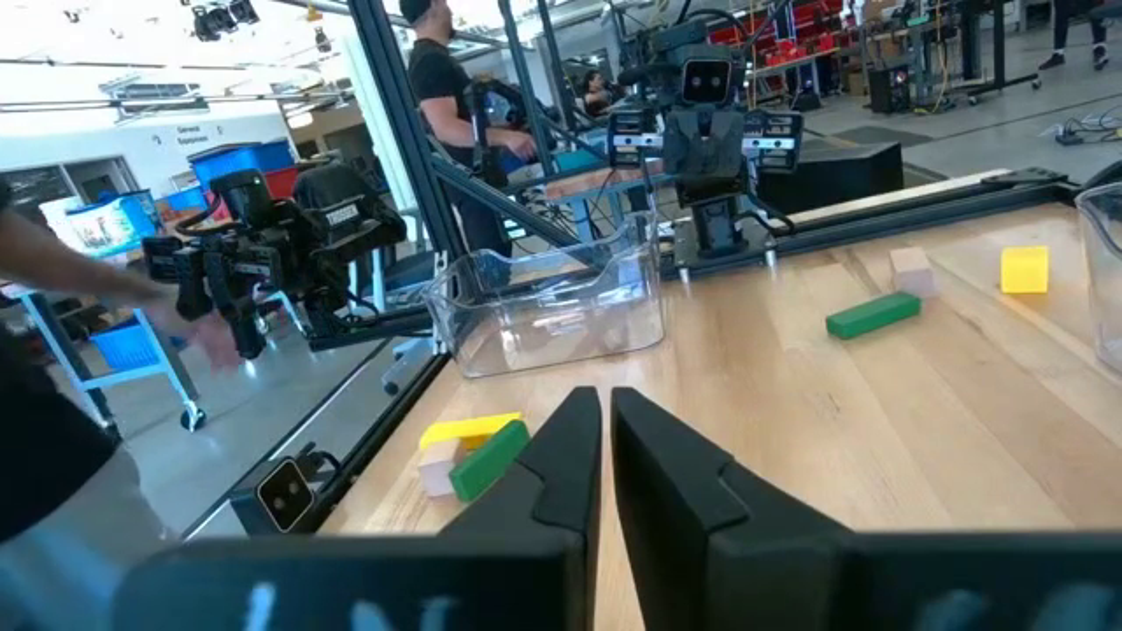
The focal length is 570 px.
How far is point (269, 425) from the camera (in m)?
2.754
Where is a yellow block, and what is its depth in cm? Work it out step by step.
Location: (1022, 260)
Endpoints: (1024, 248), (1024, 293)
Apparent size = 293 - 248 = 45 px
Physical size: about 3.8 cm
Distance from the camera = focal length * physical size / apparent size = 570 * 3.8 / 45 = 48.1 cm
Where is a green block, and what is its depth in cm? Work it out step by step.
Location: (894, 307)
Endpoints: (830, 330), (917, 299)
Apparent size = sqrt((917 - 830)^2 + (330 - 299)^2) = 92 px
Physical size: about 8.0 cm
Distance from the camera = focal length * physical size / apparent size = 570 * 8.0 / 92 = 49.6 cm
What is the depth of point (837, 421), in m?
0.377
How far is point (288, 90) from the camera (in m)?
4.843
